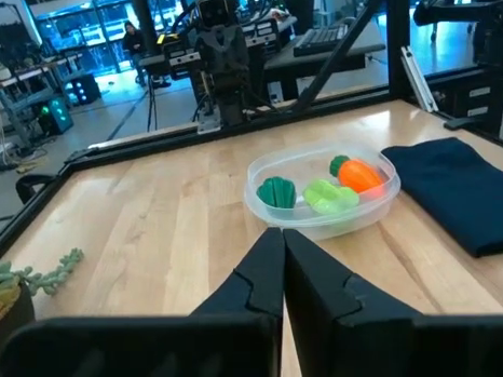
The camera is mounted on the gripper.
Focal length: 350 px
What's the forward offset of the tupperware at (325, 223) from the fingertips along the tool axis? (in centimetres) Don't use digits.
Twenty-two centimetres.
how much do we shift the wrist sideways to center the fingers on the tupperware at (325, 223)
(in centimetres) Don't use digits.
Right by six centimetres.
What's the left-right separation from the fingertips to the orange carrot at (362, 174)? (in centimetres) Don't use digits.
Right by twelve centimetres.
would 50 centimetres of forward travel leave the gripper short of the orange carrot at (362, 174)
No.
